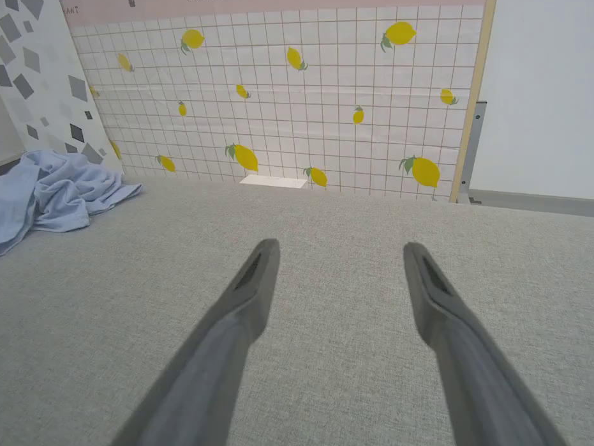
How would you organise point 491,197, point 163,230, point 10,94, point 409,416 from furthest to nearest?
point 10,94
point 491,197
point 163,230
point 409,416

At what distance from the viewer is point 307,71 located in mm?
863

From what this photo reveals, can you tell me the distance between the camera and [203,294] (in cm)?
30.1

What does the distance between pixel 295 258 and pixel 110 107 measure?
1.161m

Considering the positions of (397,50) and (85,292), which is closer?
(85,292)

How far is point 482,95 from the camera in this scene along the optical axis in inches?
34.43

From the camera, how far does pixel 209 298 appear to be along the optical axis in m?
0.297

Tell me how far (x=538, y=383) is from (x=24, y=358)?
38.7cm

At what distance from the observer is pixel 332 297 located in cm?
27.9

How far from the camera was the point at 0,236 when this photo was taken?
41.0 centimetres

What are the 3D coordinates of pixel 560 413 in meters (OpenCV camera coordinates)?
(0.163, 0.118, 0.175)

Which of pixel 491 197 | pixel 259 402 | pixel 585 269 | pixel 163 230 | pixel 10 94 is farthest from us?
pixel 10 94

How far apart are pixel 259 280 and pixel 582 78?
111.6 cm

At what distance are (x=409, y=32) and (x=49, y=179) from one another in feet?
2.537

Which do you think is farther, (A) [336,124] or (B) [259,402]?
(A) [336,124]

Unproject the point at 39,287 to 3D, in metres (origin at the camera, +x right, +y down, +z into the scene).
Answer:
(-0.259, 0.065, 0.339)

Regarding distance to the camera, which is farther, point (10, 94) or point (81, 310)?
point (10, 94)

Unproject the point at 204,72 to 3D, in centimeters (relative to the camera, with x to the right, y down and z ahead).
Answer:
(-27.6, -45.4, 97.3)

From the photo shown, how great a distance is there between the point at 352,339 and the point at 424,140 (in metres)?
0.743

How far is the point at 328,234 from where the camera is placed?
1.197 feet

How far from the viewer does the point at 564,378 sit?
0.191 metres

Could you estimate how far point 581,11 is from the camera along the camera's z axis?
0.695 m

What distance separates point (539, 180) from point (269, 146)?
87.9cm
